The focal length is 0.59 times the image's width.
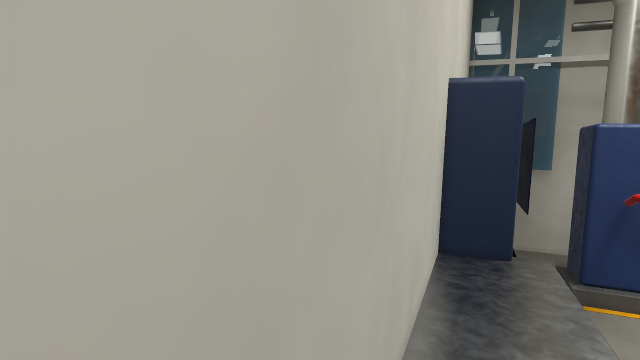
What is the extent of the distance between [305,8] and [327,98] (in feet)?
0.230

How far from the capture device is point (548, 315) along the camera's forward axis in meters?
1.024

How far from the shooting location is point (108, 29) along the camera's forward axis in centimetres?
12.0

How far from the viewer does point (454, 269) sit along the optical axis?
1.390 meters

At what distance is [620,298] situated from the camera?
2958mm

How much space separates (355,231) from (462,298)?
0.867m

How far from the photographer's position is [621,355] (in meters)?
2.334

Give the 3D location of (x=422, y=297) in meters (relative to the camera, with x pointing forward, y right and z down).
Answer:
(1.109, 0.295, 0.338)

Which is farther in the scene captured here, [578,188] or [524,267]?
[578,188]

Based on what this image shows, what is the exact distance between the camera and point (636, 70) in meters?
2.968

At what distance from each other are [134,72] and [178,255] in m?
0.072

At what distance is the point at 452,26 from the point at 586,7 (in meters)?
3.926

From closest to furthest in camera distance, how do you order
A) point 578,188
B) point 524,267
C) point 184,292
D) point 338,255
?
1. point 184,292
2. point 338,255
3. point 524,267
4. point 578,188

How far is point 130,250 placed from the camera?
0.436ft

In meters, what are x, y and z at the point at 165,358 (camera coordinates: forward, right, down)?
(0.152, -0.061, 0.071)

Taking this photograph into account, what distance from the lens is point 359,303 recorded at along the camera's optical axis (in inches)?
17.08

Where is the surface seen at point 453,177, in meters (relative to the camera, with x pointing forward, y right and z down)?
(1.560, 0.541, -0.010)

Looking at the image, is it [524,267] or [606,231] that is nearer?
[524,267]

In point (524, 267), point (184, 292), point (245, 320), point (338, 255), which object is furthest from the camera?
point (524, 267)

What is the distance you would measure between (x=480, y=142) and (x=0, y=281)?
1595 millimetres

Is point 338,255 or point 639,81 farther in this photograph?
point 639,81

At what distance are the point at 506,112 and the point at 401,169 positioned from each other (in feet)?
3.422

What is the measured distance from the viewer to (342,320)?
1.233 ft
